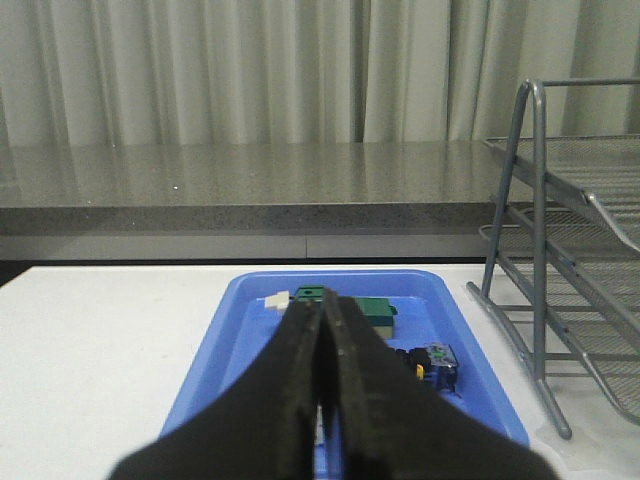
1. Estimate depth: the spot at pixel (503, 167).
20 inches.
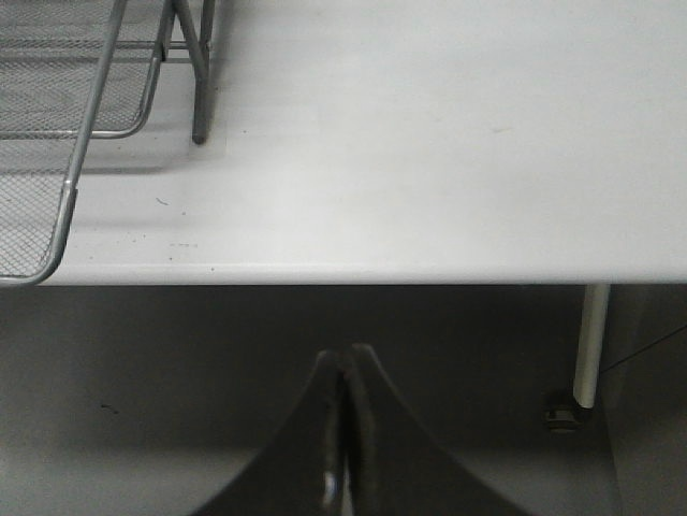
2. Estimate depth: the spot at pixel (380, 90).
18 inches.
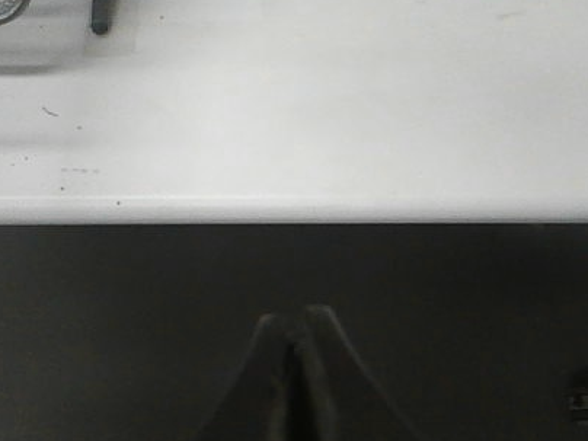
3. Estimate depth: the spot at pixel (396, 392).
43 inches.
